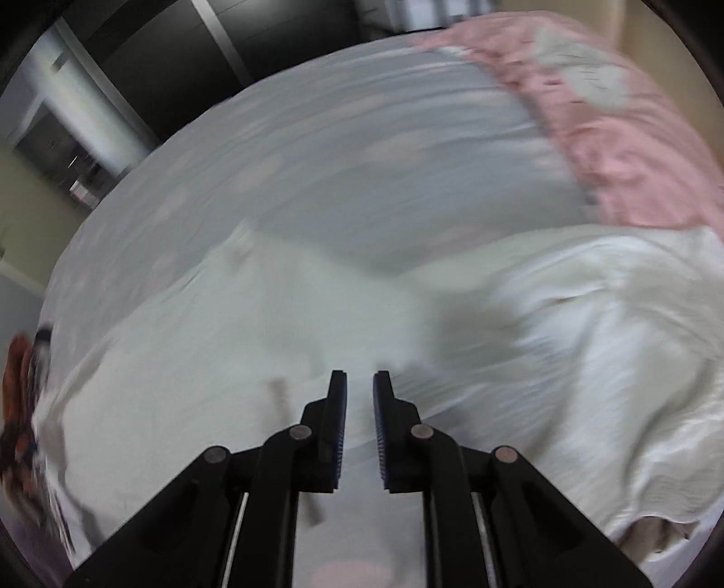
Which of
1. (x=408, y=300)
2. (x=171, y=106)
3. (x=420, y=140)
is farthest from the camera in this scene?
(x=171, y=106)

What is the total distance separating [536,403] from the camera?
14.2 centimetres

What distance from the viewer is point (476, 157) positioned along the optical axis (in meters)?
0.246

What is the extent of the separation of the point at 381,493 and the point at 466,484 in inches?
5.55

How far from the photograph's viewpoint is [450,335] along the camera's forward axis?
0.592 feet

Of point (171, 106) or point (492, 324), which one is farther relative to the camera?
point (171, 106)

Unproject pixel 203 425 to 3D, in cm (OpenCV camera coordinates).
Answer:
(-13.4, 10.6, 19.9)

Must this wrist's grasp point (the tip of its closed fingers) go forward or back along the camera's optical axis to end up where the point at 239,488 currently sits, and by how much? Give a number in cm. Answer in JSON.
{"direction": "back", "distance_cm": 6.8}

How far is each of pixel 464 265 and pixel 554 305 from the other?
75mm

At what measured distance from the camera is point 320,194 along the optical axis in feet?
0.852

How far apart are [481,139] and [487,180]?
71 mm

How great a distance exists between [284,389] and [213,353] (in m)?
0.076

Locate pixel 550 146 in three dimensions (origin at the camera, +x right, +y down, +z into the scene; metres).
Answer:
(0.232, -0.189, 0.238)

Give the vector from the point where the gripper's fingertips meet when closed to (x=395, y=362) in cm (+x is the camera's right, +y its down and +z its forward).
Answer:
(2.5, 0.5, 6.4)

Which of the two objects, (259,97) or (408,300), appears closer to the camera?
(408,300)

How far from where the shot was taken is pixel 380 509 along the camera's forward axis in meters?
0.158

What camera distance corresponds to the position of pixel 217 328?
0.227 metres

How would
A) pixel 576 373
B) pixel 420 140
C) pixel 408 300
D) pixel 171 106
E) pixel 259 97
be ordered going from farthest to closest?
pixel 171 106, pixel 259 97, pixel 420 140, pixel 408 300, pixel 576 373

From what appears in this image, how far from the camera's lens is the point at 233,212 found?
27.4cm

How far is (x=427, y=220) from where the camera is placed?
8.98 inches

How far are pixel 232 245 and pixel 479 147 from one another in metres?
0.282

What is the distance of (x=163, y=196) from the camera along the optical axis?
12.60 inches

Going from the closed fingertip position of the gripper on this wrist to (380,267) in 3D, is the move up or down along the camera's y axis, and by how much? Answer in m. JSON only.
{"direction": "up", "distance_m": 0.065}

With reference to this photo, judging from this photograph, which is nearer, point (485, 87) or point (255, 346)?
point (255, 346)

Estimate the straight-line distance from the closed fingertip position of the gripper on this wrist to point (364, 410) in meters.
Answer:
0.068

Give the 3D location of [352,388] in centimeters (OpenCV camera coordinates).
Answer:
(-0.4, 6.0, 19.3)

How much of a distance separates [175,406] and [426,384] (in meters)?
0.222
